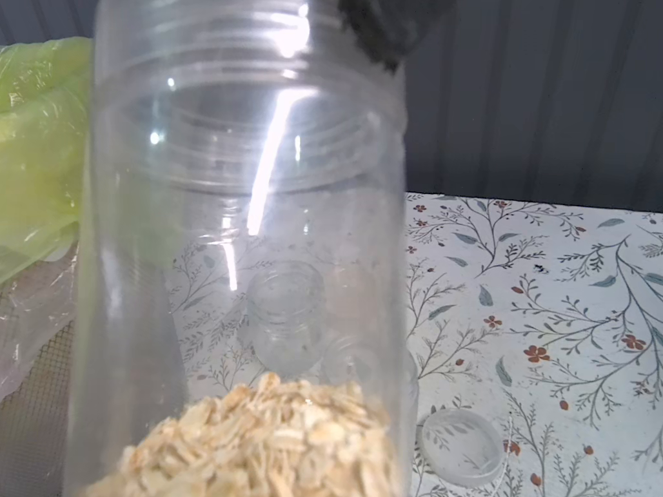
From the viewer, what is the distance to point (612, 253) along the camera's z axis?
53.9 cm

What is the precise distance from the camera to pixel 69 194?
186mm

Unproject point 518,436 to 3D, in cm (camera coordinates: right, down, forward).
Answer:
(13.7, 13.6, 36.8)

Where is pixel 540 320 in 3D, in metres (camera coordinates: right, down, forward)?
(0.189, 0.065, 0.464)

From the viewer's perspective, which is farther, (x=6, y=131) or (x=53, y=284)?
(x=53, y=284)

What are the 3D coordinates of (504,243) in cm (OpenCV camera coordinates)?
(19.1, -0.3, 56.4)

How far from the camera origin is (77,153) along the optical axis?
186 millimetres

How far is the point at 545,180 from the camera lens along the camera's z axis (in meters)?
0.65

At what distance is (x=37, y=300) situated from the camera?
0.19 m

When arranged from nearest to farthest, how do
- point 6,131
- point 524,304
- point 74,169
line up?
point 6,131 < point 74,169 < point 524,304

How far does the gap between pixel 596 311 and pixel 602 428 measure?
0.425 ft

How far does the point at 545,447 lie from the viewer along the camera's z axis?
0.36 metres

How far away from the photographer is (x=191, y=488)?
56 mm

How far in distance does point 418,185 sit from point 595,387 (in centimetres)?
37.5

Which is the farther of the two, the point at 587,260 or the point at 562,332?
the point at 587,260

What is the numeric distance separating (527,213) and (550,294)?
0.15 meters

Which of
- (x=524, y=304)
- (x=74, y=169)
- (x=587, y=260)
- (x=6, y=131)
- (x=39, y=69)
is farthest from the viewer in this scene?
(x=587, y=260)

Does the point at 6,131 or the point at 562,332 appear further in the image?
the point at 562,332

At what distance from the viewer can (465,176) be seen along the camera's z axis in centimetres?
68.4

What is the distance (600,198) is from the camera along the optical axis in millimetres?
648

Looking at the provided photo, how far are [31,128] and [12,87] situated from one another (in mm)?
201

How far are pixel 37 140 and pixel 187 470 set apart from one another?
172 millimetres
